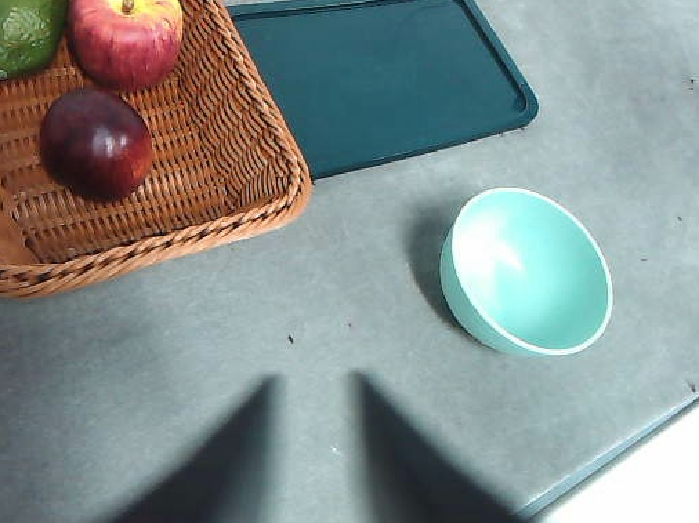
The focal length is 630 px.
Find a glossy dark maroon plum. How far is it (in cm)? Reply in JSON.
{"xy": [96, 142], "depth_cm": 34.6}
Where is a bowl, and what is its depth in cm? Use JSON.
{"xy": [527, 272], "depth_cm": 48.6}
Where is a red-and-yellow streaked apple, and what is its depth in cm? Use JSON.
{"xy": [125, 28], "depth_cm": 37.6}
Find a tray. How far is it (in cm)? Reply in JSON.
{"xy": [383, 73], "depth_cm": 52.7}
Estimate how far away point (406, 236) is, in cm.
46.6
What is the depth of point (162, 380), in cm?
36.4
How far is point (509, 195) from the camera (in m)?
0.458
